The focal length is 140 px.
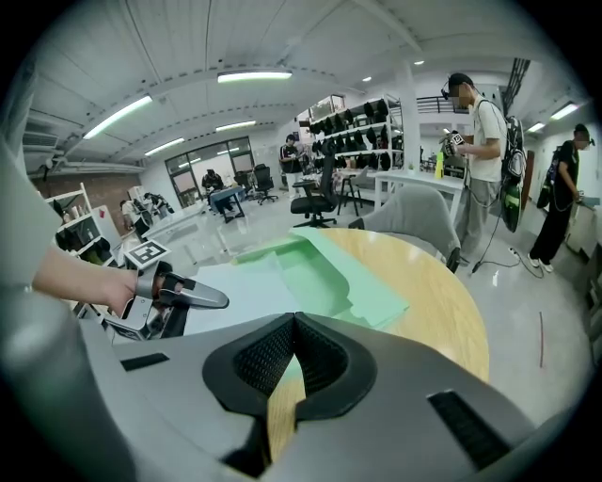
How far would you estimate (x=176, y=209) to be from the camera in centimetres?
460.4

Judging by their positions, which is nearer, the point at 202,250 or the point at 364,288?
the point at 364,288

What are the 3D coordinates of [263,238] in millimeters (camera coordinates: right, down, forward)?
(-542, -66, 2146)

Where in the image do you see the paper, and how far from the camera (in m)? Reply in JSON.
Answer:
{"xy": [241, 281], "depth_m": 0.265}

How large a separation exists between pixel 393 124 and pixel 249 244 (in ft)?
9.739

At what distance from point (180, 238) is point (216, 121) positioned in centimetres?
410.9

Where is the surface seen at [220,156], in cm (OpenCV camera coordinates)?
(-303.1, -332.8, 460.1)

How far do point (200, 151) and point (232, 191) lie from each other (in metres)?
3.629

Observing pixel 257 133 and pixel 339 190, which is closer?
pixel 339 190

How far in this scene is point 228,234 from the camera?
2.544 meters

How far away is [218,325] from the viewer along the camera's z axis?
0.173 meters

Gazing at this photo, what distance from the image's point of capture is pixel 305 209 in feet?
5.440

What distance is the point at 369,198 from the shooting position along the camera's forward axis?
238.6 centimetres

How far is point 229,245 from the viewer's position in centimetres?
217.5

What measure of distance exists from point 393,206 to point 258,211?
3.171 metres

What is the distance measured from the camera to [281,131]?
4.719m

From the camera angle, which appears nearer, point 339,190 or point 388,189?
point 388,189

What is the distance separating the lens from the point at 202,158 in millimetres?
4365
